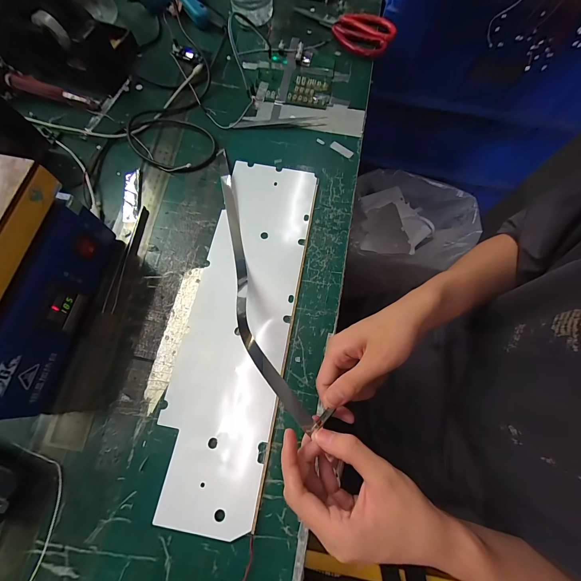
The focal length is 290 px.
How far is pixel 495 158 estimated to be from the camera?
29.57 inches

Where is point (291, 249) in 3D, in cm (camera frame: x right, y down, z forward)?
(0.1, -5.3, 36.9)

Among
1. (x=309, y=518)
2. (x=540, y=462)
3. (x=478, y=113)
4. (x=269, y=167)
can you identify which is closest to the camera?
(x=309, y=518)

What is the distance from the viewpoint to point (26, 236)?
24.7 centimetres

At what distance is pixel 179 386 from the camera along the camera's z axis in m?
0.311

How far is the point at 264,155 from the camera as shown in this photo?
0.413m

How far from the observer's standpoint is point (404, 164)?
0.821 meters

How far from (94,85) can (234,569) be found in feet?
2.111

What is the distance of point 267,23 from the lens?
1.652ft

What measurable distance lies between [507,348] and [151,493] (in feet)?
1.290

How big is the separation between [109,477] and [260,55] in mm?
620

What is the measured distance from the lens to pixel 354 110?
0.441 metres

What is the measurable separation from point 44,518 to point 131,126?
19.00 inches

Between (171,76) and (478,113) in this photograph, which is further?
(478,113)

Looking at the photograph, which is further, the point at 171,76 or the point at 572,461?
the point at 171,76

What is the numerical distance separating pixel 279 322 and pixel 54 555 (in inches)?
11.75

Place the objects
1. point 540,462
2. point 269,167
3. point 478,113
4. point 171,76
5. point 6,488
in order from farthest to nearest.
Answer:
1. point 478,113
2. point 171,76
3. point 269,167
4. point 6,488
5. point 540,462

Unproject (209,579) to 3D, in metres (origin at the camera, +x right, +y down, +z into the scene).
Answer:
(-0.073, 0.262, 0.259)

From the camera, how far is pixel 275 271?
35.9 centimetres

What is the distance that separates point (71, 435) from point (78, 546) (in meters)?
0.097

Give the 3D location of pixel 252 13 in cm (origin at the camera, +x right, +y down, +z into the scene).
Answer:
(-6.6, -48.3, 50.0)

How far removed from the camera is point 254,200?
15.36 inches

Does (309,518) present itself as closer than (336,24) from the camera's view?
Yes
